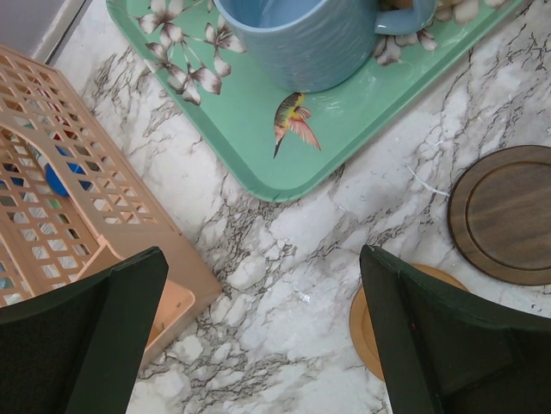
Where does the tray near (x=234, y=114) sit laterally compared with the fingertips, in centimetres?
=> Left 3.0 centimetres
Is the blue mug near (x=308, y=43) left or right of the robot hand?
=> Right
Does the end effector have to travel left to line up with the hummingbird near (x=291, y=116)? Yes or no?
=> No
